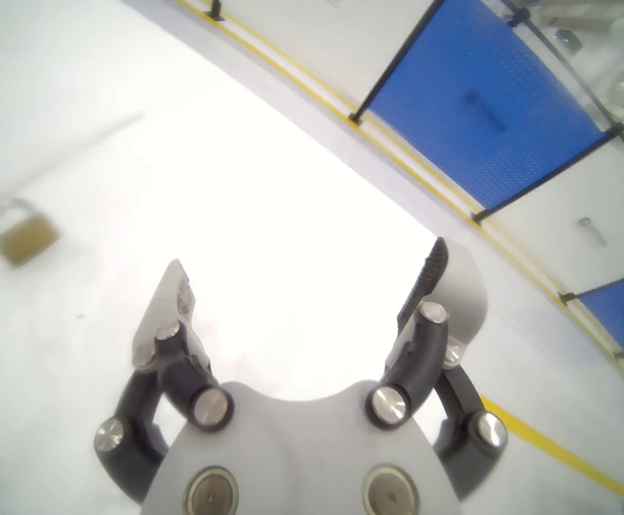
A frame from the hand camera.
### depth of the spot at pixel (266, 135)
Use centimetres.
40.3 cm.

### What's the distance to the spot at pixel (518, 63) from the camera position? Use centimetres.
Close to 137.5 cm.

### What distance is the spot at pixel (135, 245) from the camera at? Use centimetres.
The depth is 23.3 cm.

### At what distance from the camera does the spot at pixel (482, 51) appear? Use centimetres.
Roughly 141.8 cm from the viewpoint.

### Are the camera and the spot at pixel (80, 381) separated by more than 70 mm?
yes

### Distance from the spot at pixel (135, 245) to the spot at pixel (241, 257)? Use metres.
Around 0.107 m, point to point.

